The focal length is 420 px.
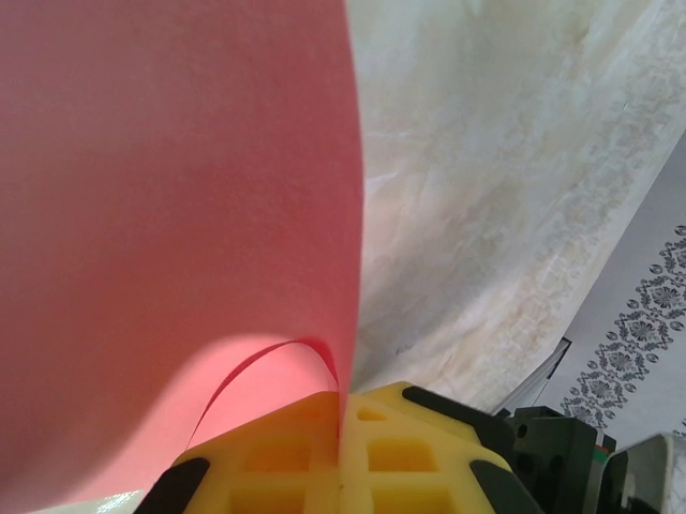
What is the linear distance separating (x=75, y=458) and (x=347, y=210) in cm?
9.4

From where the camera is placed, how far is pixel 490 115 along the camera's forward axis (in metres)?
0.153

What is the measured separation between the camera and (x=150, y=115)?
0.241 ft

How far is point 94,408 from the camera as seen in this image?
3.79 inches

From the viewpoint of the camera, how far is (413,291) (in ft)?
0.596

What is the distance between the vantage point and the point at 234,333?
0.116 meters

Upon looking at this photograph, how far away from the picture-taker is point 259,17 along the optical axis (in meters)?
0.078

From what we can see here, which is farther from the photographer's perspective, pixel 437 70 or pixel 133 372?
pixel 437 70

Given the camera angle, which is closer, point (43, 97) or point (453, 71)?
point (43, 97)

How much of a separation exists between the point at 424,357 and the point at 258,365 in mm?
129

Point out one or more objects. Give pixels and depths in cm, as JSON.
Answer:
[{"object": "paper", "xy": [162, 214], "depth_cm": 8.4}]

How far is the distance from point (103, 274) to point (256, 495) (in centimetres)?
5.2

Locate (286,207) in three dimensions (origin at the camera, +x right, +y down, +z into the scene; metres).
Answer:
(-0.012, -0.013, 0.106)

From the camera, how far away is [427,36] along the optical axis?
11.1cm

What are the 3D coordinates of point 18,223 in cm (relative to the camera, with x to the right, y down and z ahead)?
(-5.2, -0.6, 6.8)

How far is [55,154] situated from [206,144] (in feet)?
0.086

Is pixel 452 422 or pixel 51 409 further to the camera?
pixel 452 422

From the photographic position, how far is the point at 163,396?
109 mm
